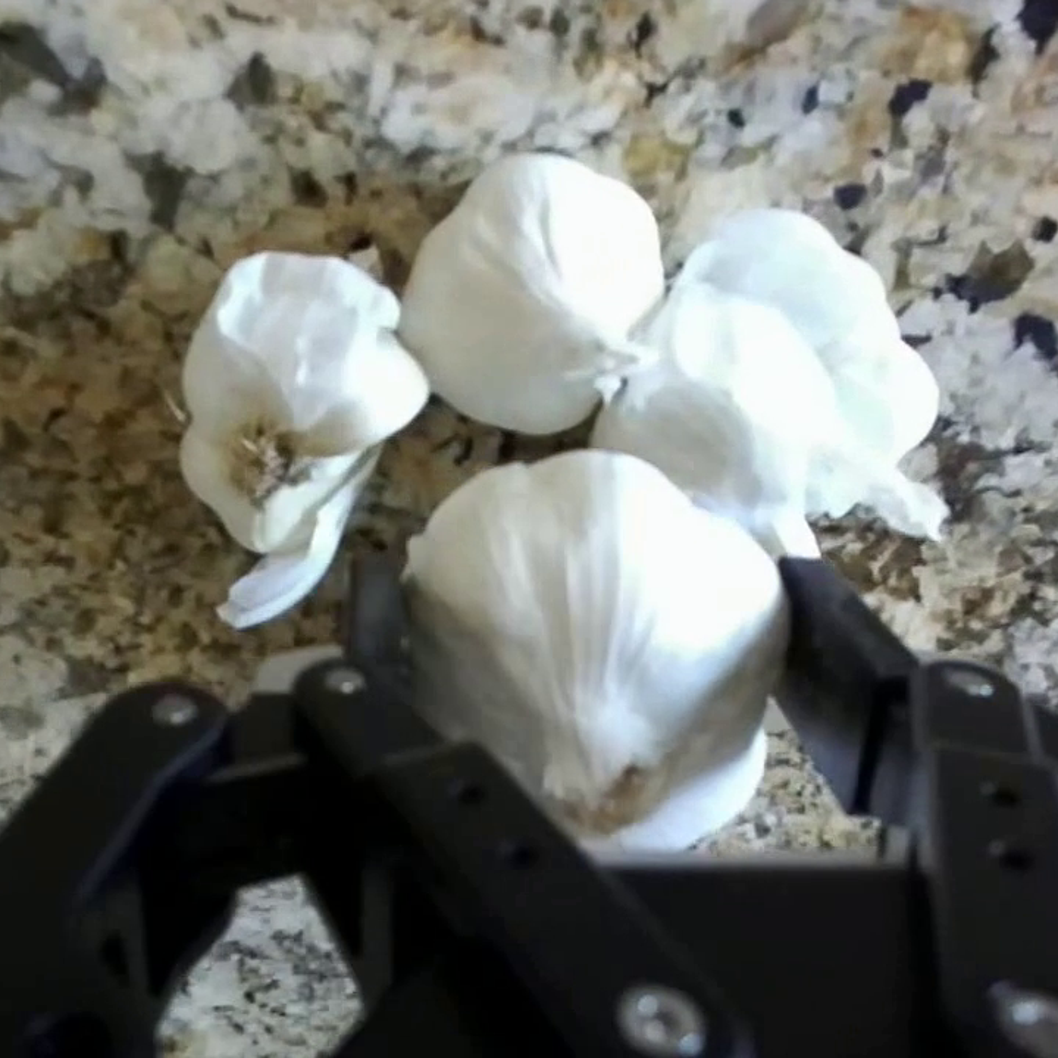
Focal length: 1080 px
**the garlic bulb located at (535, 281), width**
about 41 mm

